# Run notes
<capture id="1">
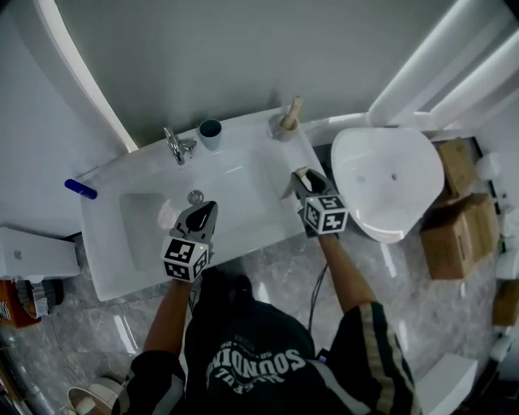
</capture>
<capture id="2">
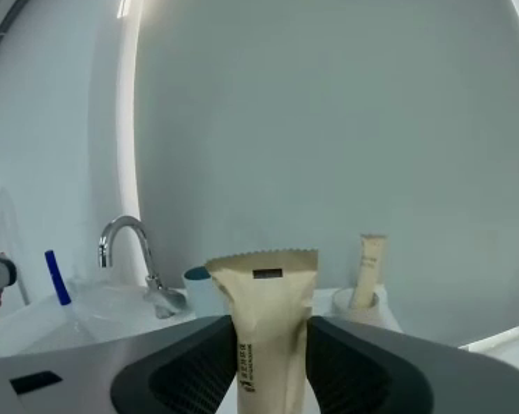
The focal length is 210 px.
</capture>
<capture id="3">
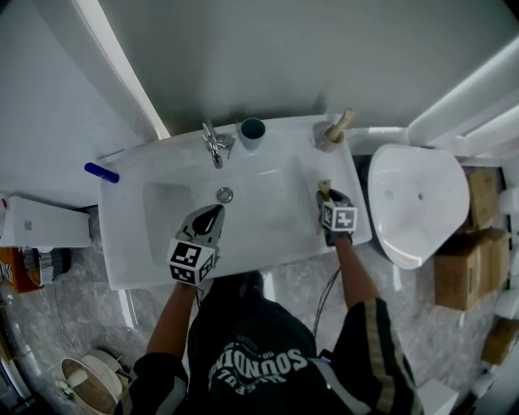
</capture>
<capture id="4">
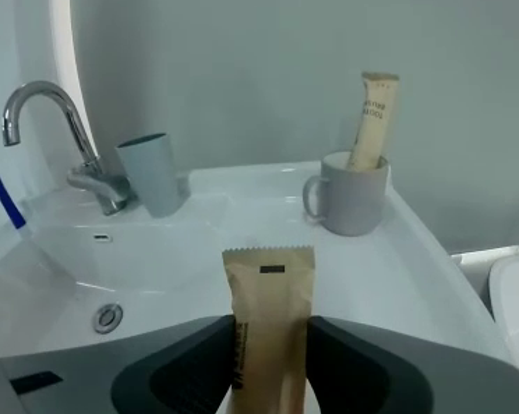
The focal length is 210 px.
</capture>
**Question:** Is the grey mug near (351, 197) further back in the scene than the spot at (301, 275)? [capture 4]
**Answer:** yes

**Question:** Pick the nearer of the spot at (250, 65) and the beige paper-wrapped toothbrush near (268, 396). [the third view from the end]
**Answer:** the beige paper-wrapped toothbrush near (268, 396)

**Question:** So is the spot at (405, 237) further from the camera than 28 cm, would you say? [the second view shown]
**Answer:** yes

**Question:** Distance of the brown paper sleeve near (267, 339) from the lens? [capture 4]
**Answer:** 9.1 cm

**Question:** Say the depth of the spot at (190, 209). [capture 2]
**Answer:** 61.6 cm

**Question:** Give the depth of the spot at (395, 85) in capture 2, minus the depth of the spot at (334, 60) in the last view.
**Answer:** 8.2 cm

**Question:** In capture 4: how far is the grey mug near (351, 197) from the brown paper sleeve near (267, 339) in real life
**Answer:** 17.7 cm

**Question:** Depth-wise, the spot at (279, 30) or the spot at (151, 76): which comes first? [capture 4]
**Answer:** the spot at (279, 30)

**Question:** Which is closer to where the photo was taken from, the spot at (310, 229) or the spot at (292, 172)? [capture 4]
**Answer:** the spot at (310, 229)

